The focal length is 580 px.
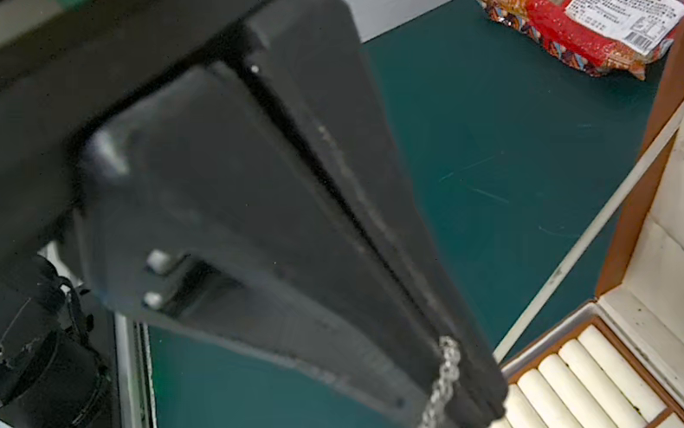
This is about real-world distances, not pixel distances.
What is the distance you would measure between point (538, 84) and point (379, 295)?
20.64 inches

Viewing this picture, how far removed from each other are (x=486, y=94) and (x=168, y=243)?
1.736ft

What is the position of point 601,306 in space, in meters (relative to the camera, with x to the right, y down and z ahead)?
(0.160, 0.051, 0.346)

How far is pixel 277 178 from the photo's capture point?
8.8 cm

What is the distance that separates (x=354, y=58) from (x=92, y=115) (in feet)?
0.132

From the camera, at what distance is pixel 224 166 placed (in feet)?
0.276

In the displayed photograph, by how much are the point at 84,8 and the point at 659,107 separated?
0.265 meters

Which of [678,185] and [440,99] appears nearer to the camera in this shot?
[678,185]

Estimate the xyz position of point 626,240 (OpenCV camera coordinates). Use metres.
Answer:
(0.166, 0.014, 0.325)

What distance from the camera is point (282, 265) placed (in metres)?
0.088

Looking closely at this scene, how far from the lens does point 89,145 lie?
0.265 ft

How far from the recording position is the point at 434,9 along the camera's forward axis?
695mm

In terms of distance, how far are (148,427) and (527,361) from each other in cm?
28.0

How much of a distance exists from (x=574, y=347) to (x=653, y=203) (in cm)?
9.1

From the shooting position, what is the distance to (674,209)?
29.4 cm

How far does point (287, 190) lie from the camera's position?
3.50 inches

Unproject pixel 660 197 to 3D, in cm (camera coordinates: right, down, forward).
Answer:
(17.1, -0.8, 29.6)

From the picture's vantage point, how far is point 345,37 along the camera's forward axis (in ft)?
0.313

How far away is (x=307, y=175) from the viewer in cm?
9.3
